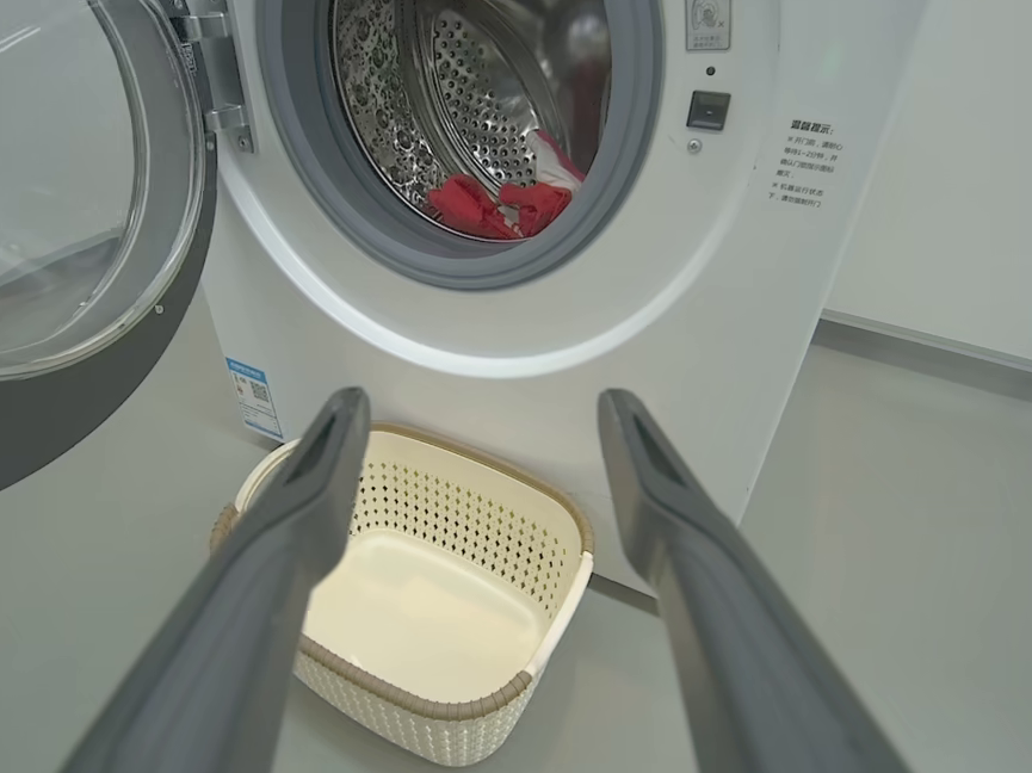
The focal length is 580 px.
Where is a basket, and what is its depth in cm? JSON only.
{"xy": [442, 607], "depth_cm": 56.5}
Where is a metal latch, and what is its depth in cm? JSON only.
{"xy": [224, 76], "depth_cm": 47.7}
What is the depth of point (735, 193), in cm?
34.5
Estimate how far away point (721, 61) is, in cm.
31.9
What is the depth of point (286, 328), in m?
0.588
